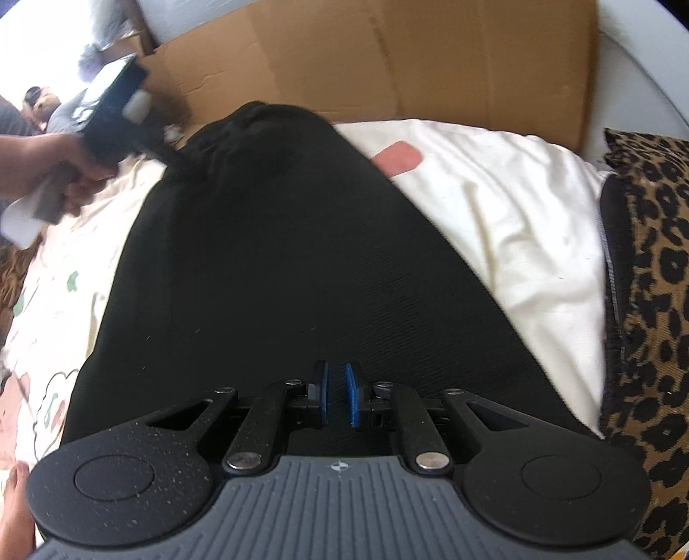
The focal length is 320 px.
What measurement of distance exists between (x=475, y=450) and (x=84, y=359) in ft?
1.199

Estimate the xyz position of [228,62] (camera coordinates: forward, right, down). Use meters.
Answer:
(0.428, -0.195, -0.405)

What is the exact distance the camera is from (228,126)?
37.0cm

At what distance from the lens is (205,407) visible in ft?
0.249

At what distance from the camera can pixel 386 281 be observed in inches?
8.38

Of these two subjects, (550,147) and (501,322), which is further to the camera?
(550,147)

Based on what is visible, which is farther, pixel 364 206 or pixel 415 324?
pixel 364 206

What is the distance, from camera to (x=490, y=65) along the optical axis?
23.3 centimetres

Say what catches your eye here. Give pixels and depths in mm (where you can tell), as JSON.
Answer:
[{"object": "leopard-print cloth", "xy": [650, 302]}, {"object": "white printed bedsheet", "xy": [495, 207], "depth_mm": 226}]

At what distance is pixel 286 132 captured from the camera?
1.090 feet

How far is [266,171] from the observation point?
305mm

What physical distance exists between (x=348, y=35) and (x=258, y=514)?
0.424 metres

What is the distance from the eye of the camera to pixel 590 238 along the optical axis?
183mm

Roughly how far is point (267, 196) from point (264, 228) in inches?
1.59

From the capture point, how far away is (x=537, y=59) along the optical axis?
7.70 inches

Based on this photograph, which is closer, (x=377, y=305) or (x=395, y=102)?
(x=377, y=305)

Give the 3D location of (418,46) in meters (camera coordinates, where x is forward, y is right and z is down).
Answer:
(0.259, 0.085, -0.265)

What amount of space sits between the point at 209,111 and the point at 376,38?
45.3cm
